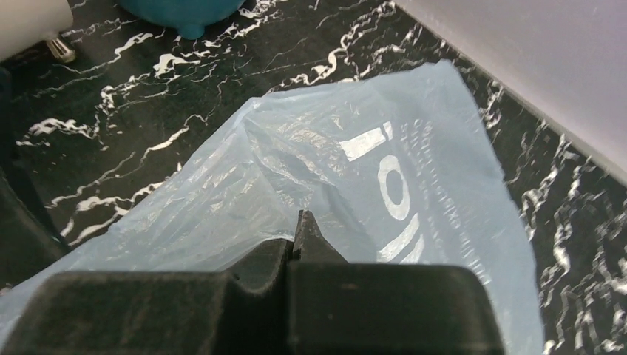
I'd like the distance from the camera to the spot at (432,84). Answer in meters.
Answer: 0.45
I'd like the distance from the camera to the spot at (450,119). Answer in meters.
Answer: 0.44
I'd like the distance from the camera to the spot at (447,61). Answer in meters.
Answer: 0.49
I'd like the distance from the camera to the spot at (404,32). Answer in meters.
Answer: 0.50
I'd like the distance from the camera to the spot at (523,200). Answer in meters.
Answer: 0.42
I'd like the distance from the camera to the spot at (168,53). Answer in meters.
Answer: 0.41
